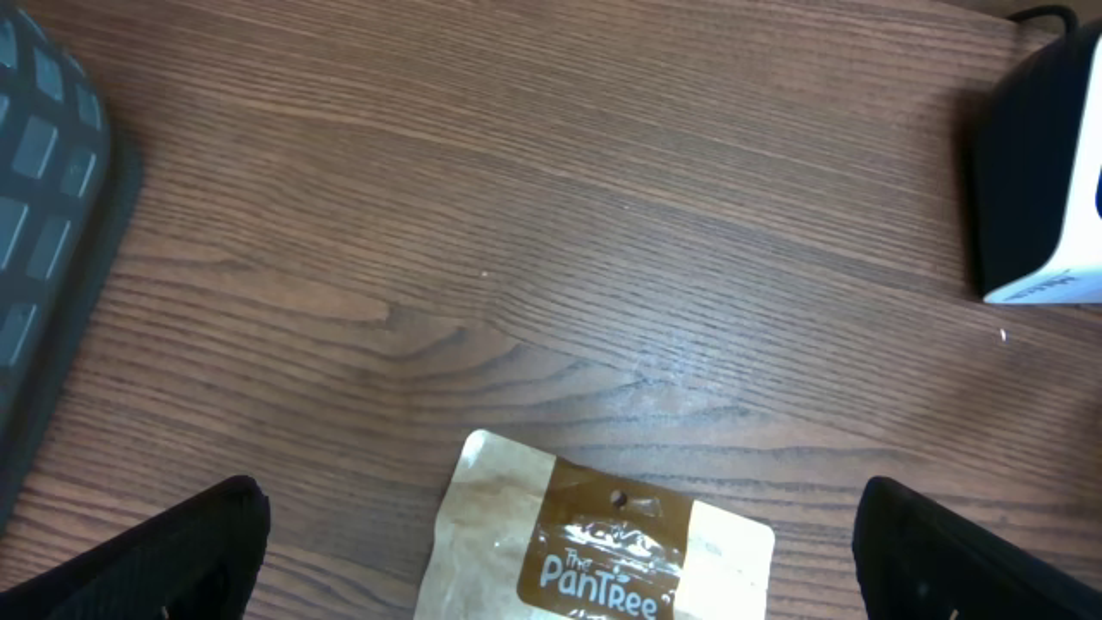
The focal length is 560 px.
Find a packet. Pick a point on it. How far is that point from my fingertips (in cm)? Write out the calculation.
Where the fingertips would meet: pixel (546, 509), depth ≈ 9.5 cm
Packet: pixel (572, 541), depth ≈ 24.9 cm
Forward = object depth - fingertip depth = 24.9 - 9.5 = 15.4 cm
Right of the fingertips ≈ 1.0 cm
Down from the fingertips ≈ 6.9 cm
Total distance = √(forward² + right² + down²) = √(15.4² + 1.0² + 6.9²) = 16.9 cm
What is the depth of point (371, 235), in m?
0.28
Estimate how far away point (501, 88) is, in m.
0.30
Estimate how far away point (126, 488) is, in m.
0.26
